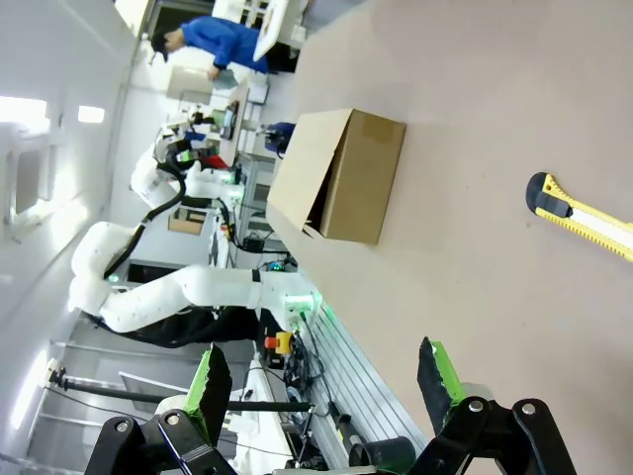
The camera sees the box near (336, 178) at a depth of 49.4 centimetres.
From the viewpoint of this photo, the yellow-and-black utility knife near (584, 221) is 22.9 centimetres away.
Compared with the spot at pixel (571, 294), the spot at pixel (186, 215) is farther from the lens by 303.7 centimetres.
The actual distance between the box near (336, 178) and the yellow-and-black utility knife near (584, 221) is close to 33.1 centimetres.
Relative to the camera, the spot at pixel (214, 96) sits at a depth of 530.4 centimetres.
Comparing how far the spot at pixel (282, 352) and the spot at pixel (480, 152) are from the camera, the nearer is the spot at pixel (480, 152).
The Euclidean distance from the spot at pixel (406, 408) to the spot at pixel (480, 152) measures 31.9 centimetres.
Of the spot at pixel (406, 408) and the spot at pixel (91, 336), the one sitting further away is the spot at pixel (91, 336).
